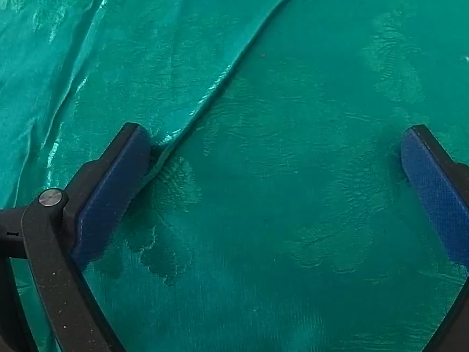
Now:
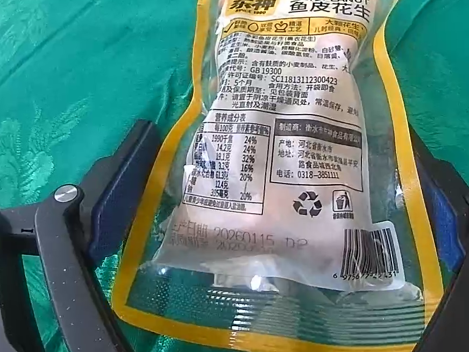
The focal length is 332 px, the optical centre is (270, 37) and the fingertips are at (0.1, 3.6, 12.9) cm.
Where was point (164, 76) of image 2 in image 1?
[28, 126]
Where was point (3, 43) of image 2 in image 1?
out of view
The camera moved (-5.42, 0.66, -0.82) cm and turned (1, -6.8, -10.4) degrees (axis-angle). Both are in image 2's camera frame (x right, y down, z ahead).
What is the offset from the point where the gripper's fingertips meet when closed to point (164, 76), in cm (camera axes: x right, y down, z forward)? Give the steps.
Match in image 1: (28, 126)
Lens distortion: too large to triangulate
Estimated depth ≈ 13.4 cm
Right of the camera = (x - centre x) * depth / focal length = (164 - 270) * 13.4 / 332 = -4.3 cm
Down from the camera = (y - centre y) * depth / focal length = (76 - 37) * 13.4 / 332 = 1.6 cm
Offset = (right, down, depth) - fingertips = (-4.3, 1.6, 13.4) - (0.1, 3.6, 12.9) = (-4.4, -2.0, 0.5) cm
Would the fingertips close on that exact spot? maybe
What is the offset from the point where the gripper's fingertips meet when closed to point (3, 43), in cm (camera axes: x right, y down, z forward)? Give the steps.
Match in image 1: out of view, so can't triangulate
Estimated depth ≈ 14.5 cm
Right of the camera ≈ -15.3 cm
Down from the camera ≈ 0.4 cm
Offset = (right, down, depth) - fingertips = (-15.3, 0.4, 14.5) - (0.1, 3.6, 12.9) = (-15.4, -3.2, 1.6) cm
Would the fingertips close on that exact spot? no
